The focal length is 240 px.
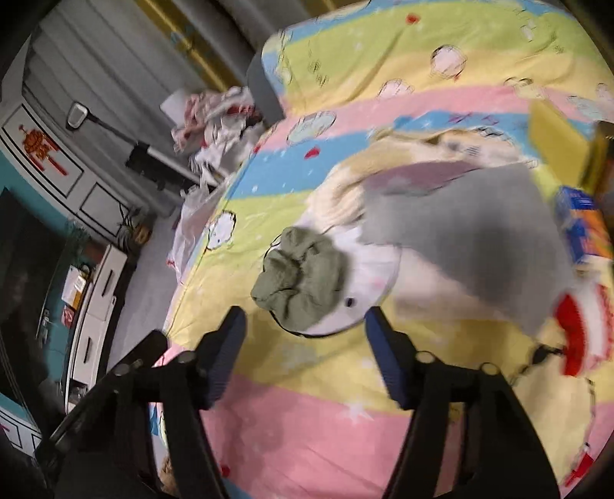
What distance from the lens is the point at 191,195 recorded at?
0.532 m

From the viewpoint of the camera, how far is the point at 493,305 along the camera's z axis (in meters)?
0.108

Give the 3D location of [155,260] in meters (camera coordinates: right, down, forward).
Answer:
(-1.142, 0.071, 1.498)

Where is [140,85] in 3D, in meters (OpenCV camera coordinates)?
(-0.894, -0.885, 0.773)

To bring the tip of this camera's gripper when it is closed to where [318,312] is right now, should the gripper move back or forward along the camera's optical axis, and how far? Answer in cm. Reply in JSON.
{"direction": "forward", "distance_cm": 7.1}

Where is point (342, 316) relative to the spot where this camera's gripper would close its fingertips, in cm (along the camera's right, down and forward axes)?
(2.8, 2.0, 6.8)

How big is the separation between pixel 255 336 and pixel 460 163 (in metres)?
0.244

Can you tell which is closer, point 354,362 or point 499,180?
point 499,180

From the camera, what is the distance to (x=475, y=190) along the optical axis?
129mm

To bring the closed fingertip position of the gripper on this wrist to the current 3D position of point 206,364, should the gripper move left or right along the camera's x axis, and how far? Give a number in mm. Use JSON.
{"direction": "left", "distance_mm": 38}

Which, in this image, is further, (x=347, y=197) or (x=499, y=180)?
(x=347, y=197)

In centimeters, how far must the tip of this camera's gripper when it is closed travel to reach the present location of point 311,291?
7.5

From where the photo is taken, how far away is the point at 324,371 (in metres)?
0.177

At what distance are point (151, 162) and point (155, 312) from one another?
880 mm

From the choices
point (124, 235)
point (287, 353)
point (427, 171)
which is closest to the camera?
point (427, 171)

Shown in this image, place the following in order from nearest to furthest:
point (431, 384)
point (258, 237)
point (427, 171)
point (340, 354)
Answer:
point (431, 384) < point (427, 171) < point (340, 354) < point (258, 237)

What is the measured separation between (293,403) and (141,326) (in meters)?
1.559

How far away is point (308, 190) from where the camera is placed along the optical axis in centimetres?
30.2

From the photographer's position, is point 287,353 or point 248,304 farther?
point 248,304

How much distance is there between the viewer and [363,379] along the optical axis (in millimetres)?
159

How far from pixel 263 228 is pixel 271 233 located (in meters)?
0.019

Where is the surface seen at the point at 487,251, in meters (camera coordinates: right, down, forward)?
(0.107, 0.000, 0.111)

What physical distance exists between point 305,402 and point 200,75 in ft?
4.030

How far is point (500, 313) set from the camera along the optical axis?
11.6cm

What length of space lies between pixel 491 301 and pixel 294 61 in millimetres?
529

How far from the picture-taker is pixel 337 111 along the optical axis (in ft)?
1.271

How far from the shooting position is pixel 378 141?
0.217m
